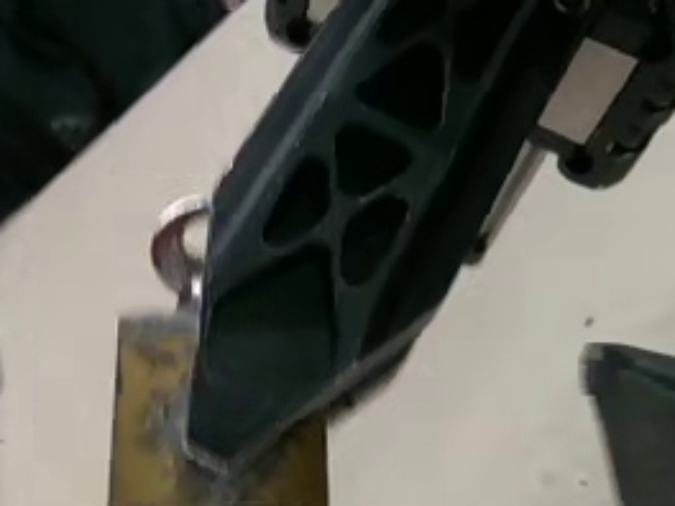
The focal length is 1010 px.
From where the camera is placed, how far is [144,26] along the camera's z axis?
2.822 ft

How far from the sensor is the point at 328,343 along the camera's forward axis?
10.5cm

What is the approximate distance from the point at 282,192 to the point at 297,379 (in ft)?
0.067

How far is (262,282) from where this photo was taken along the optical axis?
0.107m

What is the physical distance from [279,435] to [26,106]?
793mm

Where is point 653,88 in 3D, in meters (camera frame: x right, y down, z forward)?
(0.043, -0.022, 0.146)

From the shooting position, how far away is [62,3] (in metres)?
0.845

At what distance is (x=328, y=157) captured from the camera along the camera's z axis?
112mm

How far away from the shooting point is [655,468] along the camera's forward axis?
0.308 feet

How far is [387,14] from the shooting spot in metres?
0.119

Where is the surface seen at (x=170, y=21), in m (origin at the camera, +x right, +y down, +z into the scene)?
(-0.145, -0.199, 0.867)

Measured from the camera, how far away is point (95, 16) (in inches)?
33.49

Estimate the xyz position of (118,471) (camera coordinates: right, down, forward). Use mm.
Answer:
(-25, 25, 110)

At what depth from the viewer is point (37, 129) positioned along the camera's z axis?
84.6 centimetres
